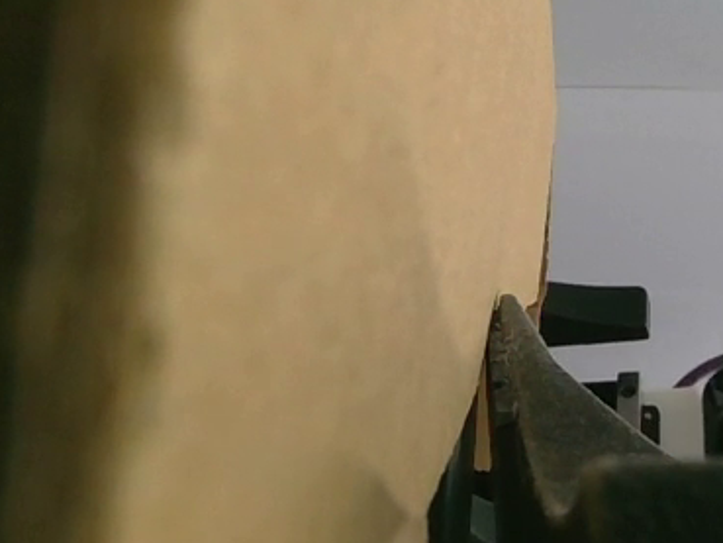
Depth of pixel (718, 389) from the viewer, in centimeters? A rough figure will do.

31 centimeters

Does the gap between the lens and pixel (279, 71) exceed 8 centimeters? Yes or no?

No

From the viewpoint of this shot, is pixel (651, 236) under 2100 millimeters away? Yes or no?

Yes

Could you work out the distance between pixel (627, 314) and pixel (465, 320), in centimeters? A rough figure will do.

23 centimeters

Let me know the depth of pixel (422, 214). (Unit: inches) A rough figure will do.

4 inches

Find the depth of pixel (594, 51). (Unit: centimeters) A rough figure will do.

84 centimeters

